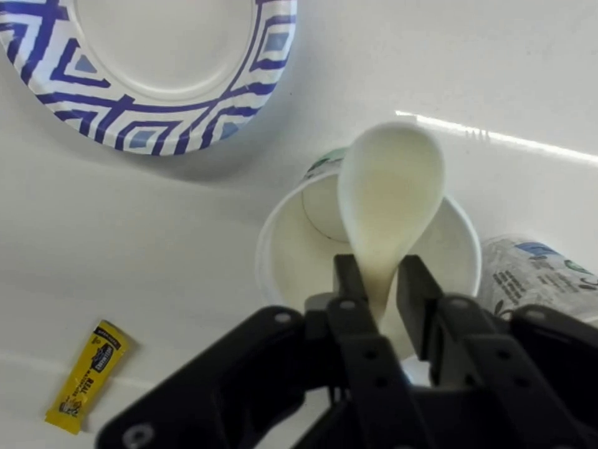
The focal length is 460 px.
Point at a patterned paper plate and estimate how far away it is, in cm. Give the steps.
Location: (157, 125)
Edge pixels: (20, 78), (280, 78)
Size in the image = 280 - 20 = 260 px
Actual size ≈ 13.1 cm
Depth = focal length * actual size / size in the image = 460 * 13.1 / 260 = 23.2 cm
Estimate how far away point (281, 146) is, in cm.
27.5
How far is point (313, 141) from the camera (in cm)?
27.3
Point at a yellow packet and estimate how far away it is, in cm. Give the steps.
Location: (88, 376)
Edge pixels: (73, 369), (103, 387)
Size in the image = sqrt((103 - 73)^2 + (387 - 369)^2) = 35 px
Actual size ≈ 2.6 cm
Depth = focal length * actual size / size in the image = 460 * 2.6 / 35 = 34.2 cm
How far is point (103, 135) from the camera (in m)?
0.24
